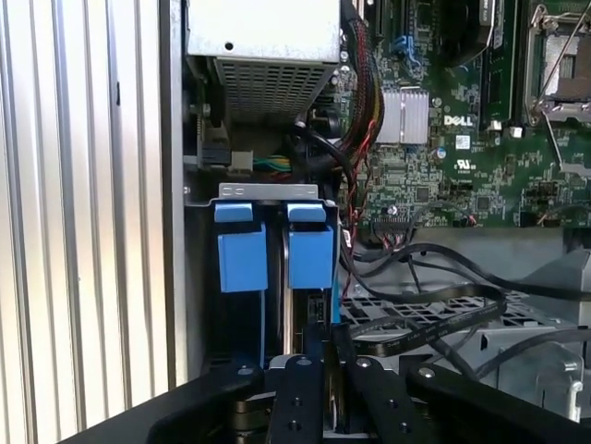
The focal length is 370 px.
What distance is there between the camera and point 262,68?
0.522 feet

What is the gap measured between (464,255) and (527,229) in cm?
6.8

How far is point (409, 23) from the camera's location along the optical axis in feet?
0.975

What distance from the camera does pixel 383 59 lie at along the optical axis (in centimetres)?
29.9

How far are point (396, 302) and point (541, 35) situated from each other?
0.864 feet

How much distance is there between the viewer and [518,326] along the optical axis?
0.816ft

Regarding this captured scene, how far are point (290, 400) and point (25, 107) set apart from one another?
320 millimetres

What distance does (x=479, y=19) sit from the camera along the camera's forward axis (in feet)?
0.776

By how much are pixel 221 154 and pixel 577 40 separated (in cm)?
34.4

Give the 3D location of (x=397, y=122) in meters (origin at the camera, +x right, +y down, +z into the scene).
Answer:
(0.084, -0.085, 0.297)

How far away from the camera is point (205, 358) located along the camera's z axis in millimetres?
235

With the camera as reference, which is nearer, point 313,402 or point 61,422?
point 313,402

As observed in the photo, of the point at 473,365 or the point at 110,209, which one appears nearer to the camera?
the point at 473,365

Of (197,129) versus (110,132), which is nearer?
(197,129)

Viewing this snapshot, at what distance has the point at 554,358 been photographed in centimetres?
20.0

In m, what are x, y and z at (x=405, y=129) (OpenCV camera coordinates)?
(0.091, -0.079, 0.298)

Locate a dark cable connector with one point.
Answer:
(317, 311)

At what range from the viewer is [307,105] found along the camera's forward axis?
0.748 feet
